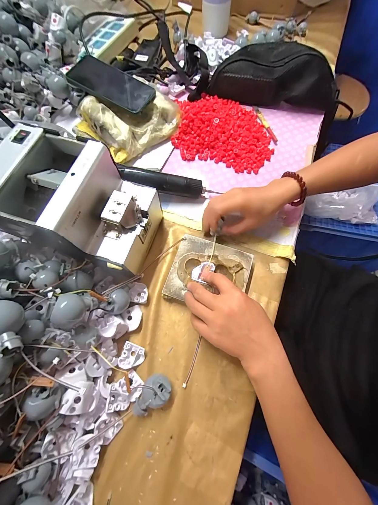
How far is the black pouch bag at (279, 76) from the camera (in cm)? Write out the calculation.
Opposite edges: (210, 78), (336, 88)
Physical size parallel to the image plane: about 27.5 cm
Size in pixels = sqrt((336 - 210)^2 + (88 - 78)^2) = 126 px
Focal length: about 200 px
Distance = focal length * physical size / size in pixels = 200 * 27.5 / 126 = 43.7 cm
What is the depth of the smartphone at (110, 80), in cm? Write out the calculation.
Opposite edges: (73, 66), (147, 105)
Physical size parallel to the image plane: about 16.5 cm
Size in pixels = sqrt((147 - 73)^2 + (105 - 66)^2) = 84 px
Distance = focal length * physical size / size in pixels = 200 * 16.5 / 84 = 39.3 cm
